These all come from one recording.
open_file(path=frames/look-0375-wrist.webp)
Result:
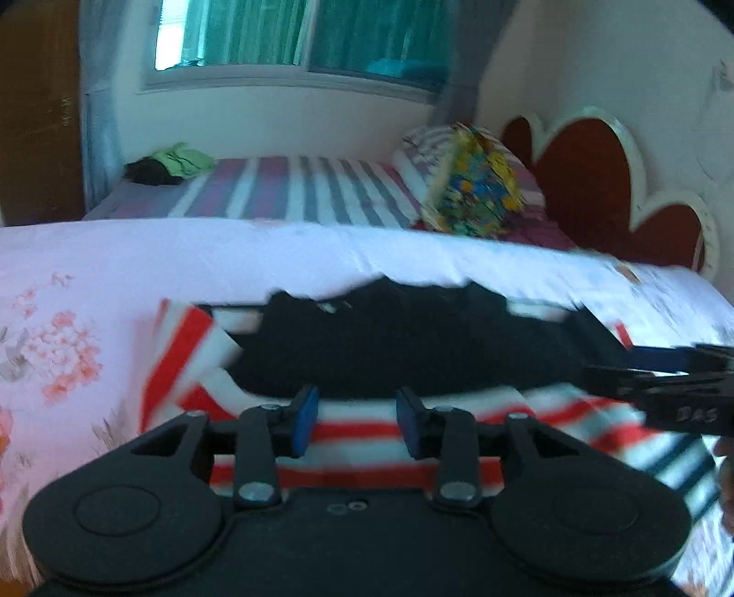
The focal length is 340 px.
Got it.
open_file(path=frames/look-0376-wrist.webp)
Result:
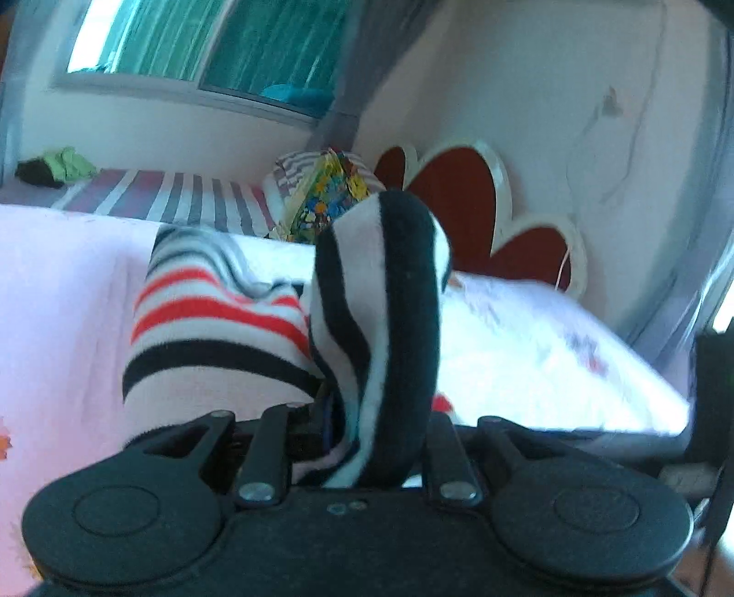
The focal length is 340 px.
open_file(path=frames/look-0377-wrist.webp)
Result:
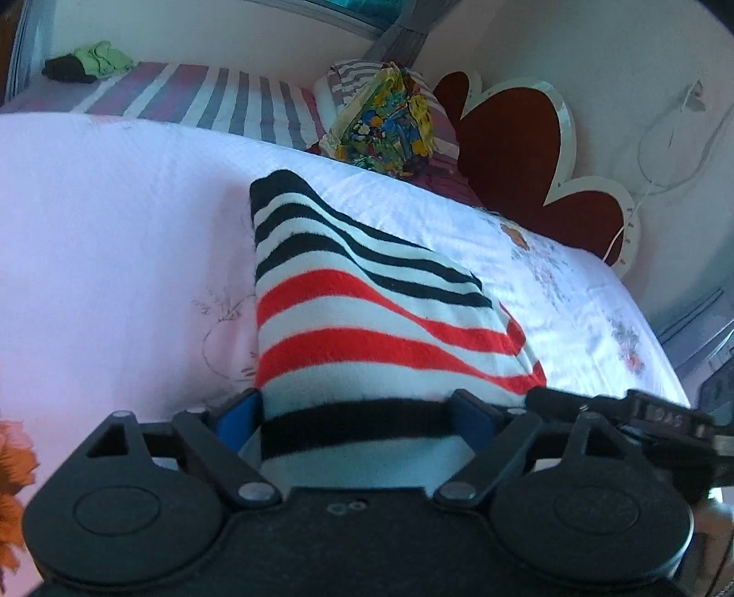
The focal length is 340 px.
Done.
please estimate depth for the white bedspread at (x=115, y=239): Around 6.8 in
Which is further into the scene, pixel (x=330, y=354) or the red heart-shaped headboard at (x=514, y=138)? The red heart-shaped headboard at (x=514, y=138)
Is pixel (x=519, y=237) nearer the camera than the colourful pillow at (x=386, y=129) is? Yes
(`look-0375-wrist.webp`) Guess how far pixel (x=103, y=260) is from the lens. Around 11.0 in
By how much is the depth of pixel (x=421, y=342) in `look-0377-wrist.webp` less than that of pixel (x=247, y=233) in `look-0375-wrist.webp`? 7.5 in
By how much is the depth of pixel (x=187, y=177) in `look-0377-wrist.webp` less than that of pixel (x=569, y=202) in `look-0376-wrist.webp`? 28.7 in
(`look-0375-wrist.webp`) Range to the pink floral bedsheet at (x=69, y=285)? Around 9.5 in
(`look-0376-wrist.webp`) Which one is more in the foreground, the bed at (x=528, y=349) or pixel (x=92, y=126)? The bed at (x=528, y=349)
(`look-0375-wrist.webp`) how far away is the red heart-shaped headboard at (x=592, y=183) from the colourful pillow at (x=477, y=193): Around 21.0 in
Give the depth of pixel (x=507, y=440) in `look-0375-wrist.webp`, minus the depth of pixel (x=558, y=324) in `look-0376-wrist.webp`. -19.6 in
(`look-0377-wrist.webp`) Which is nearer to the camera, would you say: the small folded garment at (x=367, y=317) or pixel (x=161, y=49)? The small folded garment at (x=367, y=317)
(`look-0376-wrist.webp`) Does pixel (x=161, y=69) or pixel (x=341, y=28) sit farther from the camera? Pixel (x=341, y=28)
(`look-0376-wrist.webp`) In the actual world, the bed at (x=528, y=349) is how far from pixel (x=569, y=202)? Around 32.1 in
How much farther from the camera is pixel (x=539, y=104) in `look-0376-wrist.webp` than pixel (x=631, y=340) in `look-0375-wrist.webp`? 30.1 in
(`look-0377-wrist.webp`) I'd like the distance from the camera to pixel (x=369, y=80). Around 43.3 in
